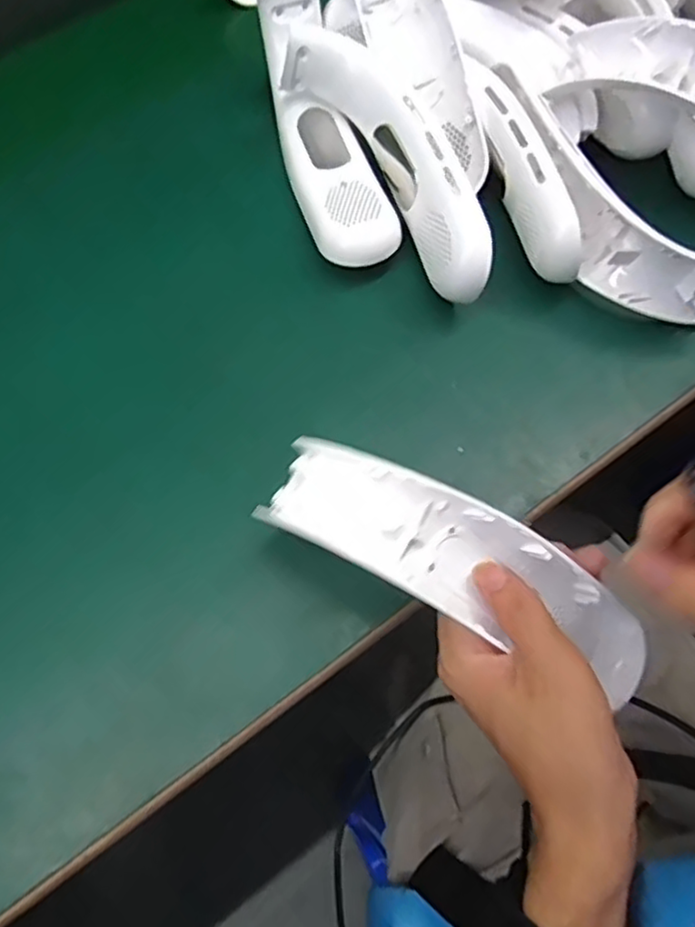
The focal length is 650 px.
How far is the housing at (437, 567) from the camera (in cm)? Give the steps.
Edges: (289, 466), (645, 659)
True span ≈ 18.6 cm
Span in the image = √((645 - 289)² + (659 - 466)²) = 405 px
Depth = focal length × true span / span in the image = 650 × 18.6 / 405 = 29.9 cm
